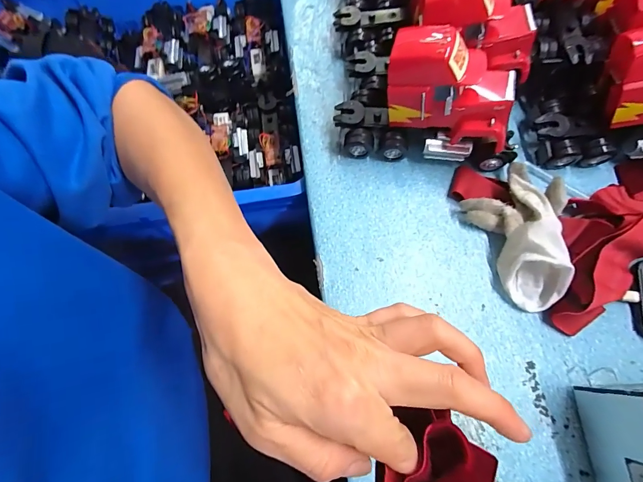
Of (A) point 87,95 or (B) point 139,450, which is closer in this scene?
(A) point 87,95

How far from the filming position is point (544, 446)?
30.2 centimetres

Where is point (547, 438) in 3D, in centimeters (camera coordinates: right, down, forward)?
(19.9, 17.4, 30.4)

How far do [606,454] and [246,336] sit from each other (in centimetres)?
32.5

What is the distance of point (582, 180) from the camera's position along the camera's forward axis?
39.1cm

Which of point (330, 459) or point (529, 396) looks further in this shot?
point (529, 396)

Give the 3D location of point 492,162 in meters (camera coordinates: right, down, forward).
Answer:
(0.184, -0.085, 0.370)

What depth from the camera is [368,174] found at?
1.289 ft

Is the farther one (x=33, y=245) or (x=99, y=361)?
(x=99, y=361)

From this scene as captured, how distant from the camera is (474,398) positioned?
14.9cm

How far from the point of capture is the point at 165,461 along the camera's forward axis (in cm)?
29.3

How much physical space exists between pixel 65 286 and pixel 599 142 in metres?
0.504

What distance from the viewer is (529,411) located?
0.312 metres

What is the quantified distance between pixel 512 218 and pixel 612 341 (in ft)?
0.487

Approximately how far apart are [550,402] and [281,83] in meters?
0.556

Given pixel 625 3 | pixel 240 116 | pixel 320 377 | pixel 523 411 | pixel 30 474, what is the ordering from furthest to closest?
1. pixel 240 116
2. pixel 625 3
3. pixel 523 411
4. pixel 30 474
5. pixel 320 377

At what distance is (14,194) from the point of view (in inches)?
7.49

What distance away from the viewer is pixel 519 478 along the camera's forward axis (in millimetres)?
295

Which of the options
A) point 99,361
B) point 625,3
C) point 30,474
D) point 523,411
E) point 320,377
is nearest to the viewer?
point 320,377

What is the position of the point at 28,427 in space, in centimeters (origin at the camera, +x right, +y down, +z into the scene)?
(-17.2, 11.0, 20.3)

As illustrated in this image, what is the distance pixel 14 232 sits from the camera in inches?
7.64

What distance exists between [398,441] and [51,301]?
0.224 meters

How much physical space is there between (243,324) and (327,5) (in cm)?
48.6
